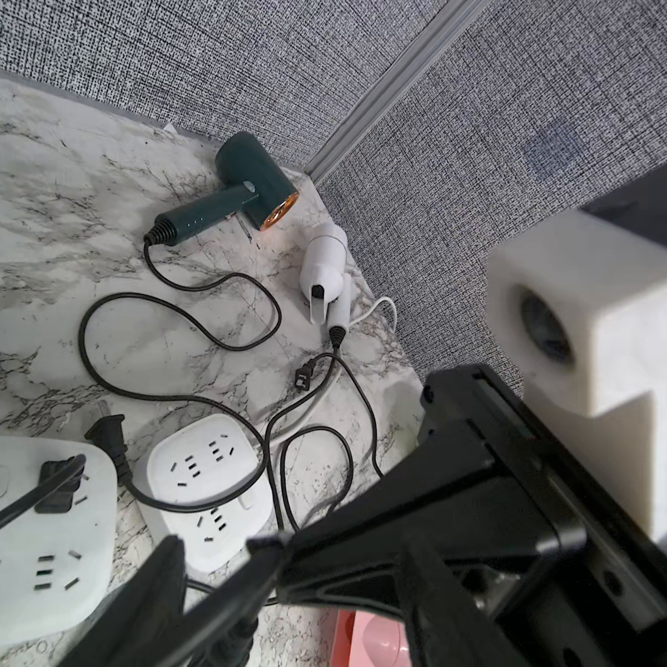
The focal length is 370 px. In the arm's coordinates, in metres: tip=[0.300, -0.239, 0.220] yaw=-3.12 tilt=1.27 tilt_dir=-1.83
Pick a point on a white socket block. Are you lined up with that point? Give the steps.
White socket block: pixel (24, 587)
Spot straight below the gripper: (273, 554)
Error right in the image ≈ -0.023 m
Error up in the image ≈ 0.009 m (measured in the arm's xy plane; from this camera angle, the point appears below the landing spot)
Image right, in the arm's axes = (cos(yaw), sin(yaw)) = (cos(-3.12), sin(-3.12)) = (-1.000, -0.022)
Image up, in the arm's axes = (-sin(yaw), cos(yaw)) = (0.022, -1.000)
Move = error right × image right + error up × image up = -0.023 × (-1.000, -0.022) + 0.009 × (0.022, -1.000) = (0.023, -0.008) m
Target = tip + move = (0.300, -0.239) + (0.023, -0.008) = (0.323, -0.247) m
Length of the move = √(0.023² + (-0.008)²) = 0.024 m
Lined up (within 0.02 m)? 0.024 ≥ 0.02, so no
